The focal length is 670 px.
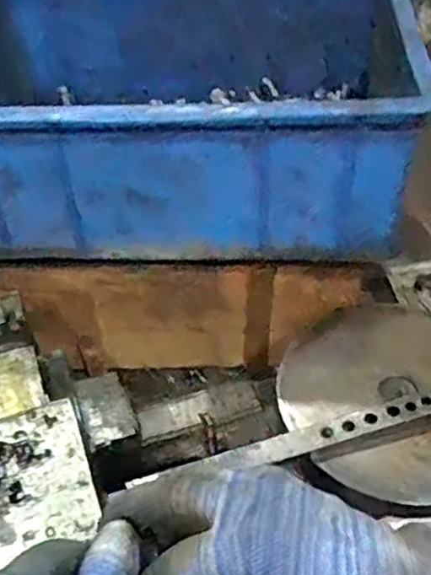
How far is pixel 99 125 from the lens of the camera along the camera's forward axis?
19.70 inches

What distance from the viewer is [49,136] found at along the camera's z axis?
1.704 ft

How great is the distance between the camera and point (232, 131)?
0.508 meters

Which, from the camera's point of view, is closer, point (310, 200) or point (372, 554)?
point (372, 554)

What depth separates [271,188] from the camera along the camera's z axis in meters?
0.548

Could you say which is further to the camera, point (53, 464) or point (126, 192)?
point (126, 192)

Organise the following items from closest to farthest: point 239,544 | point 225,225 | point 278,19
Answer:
point 239,544
point 225,225
point 278,19

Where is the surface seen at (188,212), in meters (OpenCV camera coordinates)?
(-0.022, -0.061, 0.561)

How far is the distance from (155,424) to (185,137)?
0.748 ft

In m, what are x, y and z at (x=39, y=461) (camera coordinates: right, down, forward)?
(-0.117, 0.115, 0.437)

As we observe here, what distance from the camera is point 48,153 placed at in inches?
20.86

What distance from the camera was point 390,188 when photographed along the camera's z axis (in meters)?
0.538

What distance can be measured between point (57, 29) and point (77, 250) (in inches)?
11.09

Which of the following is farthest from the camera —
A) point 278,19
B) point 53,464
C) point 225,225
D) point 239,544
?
point 278,19

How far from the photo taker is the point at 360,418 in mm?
500

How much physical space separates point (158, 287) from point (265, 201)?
0.471 feet

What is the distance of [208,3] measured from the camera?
0.723 meters

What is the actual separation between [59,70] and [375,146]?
1.319ft

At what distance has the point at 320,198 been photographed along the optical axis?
21.67 inches

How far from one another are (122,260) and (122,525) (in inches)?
13.81

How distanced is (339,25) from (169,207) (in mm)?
313

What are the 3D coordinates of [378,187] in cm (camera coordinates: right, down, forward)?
(12.6, -7.7, 53.8)

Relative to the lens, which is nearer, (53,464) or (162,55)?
(53,464)
